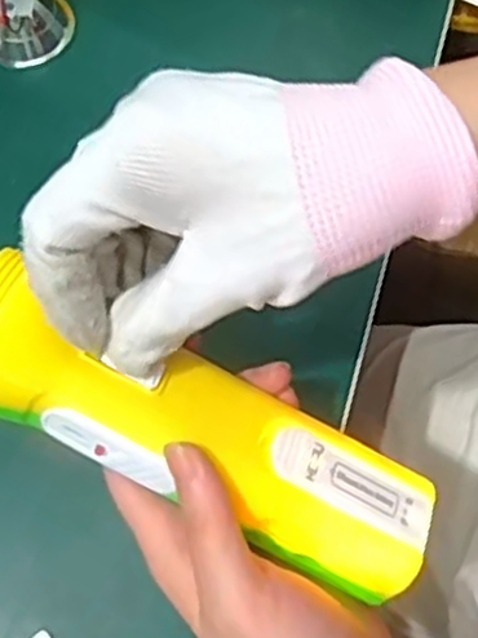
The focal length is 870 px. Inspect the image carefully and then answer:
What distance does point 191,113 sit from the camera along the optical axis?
0.217 meters

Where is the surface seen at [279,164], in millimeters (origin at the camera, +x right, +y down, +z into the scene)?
(10, -39, 218)

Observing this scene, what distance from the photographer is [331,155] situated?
0.221 m

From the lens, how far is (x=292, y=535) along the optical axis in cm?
27.5

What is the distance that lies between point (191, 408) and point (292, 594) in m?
0.063

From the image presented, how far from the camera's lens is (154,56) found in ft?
1.334

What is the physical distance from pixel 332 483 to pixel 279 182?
0.350ft

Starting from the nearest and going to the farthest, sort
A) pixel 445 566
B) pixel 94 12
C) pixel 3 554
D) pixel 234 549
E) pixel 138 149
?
pixel 138 149 < pixel 234 549 < pixel 3 554 < pixel 94 12 < pixel 445 566

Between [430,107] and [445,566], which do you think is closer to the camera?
[430,107]

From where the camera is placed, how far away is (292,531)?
274 millimetres

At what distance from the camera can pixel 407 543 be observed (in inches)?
10.91

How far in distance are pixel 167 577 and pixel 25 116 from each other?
220 millimetres

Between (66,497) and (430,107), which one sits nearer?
(430,107)

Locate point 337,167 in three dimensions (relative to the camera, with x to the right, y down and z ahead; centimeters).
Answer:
(2.5, -3.9, 22.0)

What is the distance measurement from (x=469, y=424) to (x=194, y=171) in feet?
0.963

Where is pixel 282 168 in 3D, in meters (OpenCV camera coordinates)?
(0.011, -0.038, 0.218)

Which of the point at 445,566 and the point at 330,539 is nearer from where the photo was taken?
the point at 330,539

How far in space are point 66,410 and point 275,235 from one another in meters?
0.091

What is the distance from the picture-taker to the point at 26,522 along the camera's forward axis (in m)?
0.330

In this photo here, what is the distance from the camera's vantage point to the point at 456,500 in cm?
45.8

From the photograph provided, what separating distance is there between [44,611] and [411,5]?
311 mm

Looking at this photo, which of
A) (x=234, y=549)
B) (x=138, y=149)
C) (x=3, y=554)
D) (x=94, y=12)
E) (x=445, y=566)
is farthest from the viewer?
(x=445, y=566)

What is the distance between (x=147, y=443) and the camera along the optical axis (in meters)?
0.267
